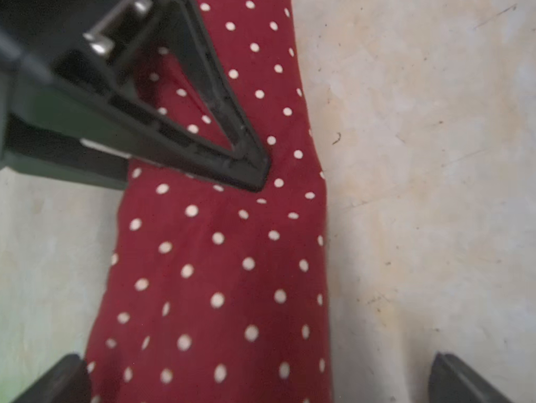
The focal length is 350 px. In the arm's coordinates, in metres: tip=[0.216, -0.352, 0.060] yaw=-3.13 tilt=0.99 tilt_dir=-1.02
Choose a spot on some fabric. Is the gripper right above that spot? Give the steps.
Fabric: pixel (208, 345)
Going straight down, the gripper lands at: (245, 352)
Error right in the picture: about -0.003 m
Error up in the picture: about 0.003 m
Picture right, in the arm's axes = (cos(yaw), sin(yaw)) = (cos(-3.13), sin(-3.13)) = (-1.000, -0.012)
Picture up, in the arm's axes = (-sin(yaw), cos(yaw)) = (0.012, -1.000)
Move = error right * picture right + error up * picture up = -0.003 * (-1.000, -0.012) + 0.003 * (0.012, -1.000) = (0.003, -0.003) m
New position = tip + move = (0.216, -0.352) + (0.003, -0.003) = (0.219, -0.355) m
Length of the move = sqrt(0.003^2 + (-0.003)^2) = 0.004 m
Lined up (within 0.02 m)? 0.004 < 0.02, so yes
